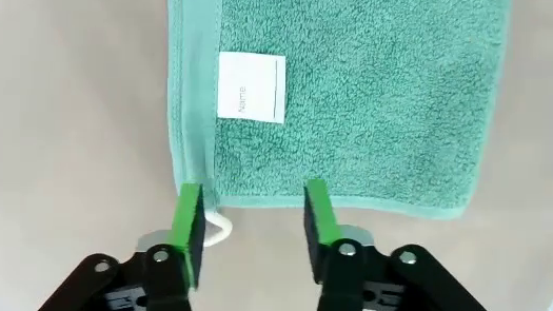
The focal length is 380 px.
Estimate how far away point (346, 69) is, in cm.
18.0
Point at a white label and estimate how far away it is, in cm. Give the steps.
Position in the image: (251, 88)
Edges: (218, 85), (286, 89)
Span in the image = √((286 − 218)² + (89 − 85)²) = 68 px
Actual span ≈ 3.2 cm
Distance from the camera = focal length × actual span ÷ span in the image = 380 × 3.2 ÷ 68 = 17.9 cm
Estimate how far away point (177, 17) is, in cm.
17.0
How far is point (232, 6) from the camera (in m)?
0.168
